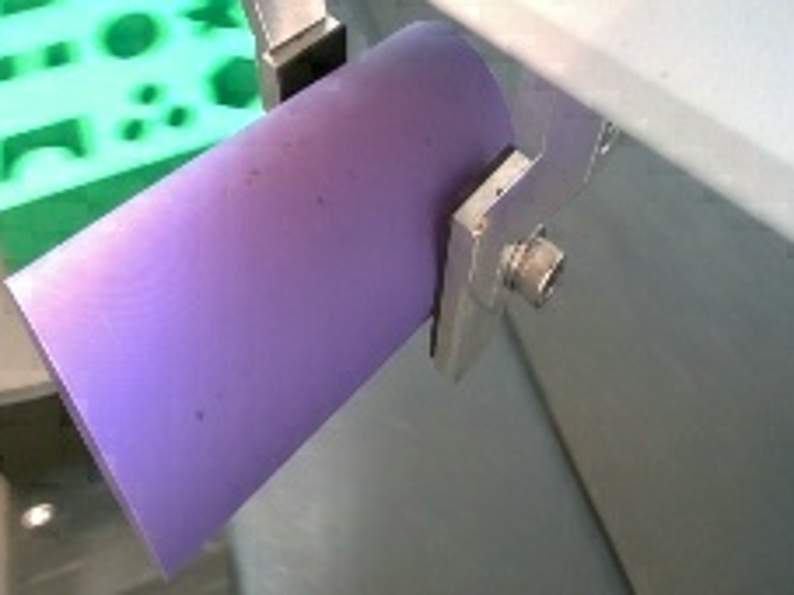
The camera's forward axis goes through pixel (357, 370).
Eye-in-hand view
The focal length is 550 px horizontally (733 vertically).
Query: Output the position of the short purple cylinder relative to the camera: x, y, z in millimeters, axes x right, y down, z forward.
Result: (-27, -5, 93)
